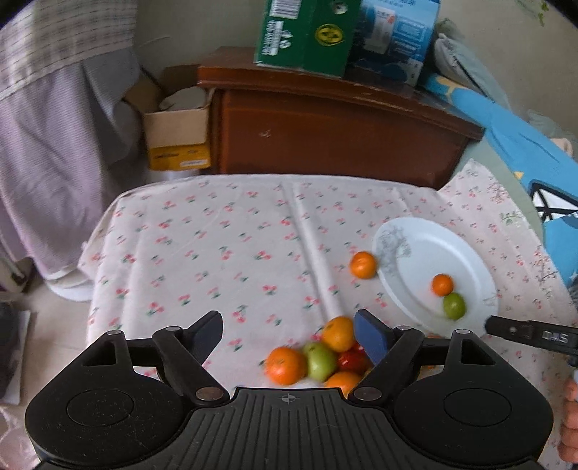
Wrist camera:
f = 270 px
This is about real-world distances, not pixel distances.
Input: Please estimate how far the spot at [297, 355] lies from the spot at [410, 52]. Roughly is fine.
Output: 24 in.
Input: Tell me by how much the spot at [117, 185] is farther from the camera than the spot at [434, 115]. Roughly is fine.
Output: 4 in.
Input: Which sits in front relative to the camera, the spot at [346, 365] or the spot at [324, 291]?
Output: The spot at [346, 365].
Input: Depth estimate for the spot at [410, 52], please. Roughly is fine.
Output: 17 in.
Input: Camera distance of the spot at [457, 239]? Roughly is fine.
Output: 14 in.
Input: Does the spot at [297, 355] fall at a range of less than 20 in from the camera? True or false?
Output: True.
